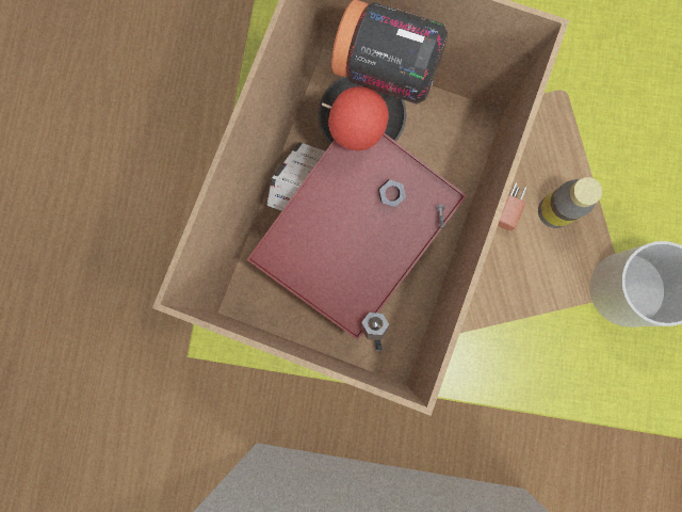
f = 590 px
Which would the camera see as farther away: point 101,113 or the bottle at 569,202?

point 101,113

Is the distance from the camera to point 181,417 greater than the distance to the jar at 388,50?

yes

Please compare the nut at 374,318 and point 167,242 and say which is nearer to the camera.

the nut at 374,318

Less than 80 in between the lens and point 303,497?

yes

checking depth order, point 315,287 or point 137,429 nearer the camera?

point 315,287

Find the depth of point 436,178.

25.3 in

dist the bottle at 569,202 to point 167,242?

47.2 in

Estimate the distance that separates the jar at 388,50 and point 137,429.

52.2 in

